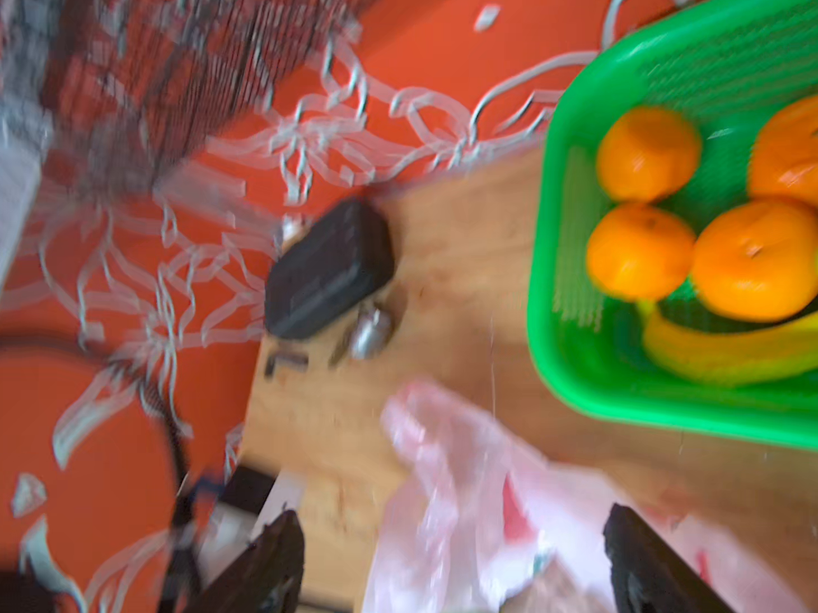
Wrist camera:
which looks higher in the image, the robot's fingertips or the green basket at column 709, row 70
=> The green basket at column 709, row 70
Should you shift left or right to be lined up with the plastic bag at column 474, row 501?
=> right
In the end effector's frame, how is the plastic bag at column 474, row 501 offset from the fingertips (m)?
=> 0.010 to the right; 0.156 down; 0.136 forward
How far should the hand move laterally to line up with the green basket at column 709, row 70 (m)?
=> 0.185 to the right
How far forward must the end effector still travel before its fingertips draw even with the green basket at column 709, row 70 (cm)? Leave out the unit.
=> 26.8
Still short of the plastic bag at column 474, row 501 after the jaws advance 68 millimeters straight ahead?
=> Yes
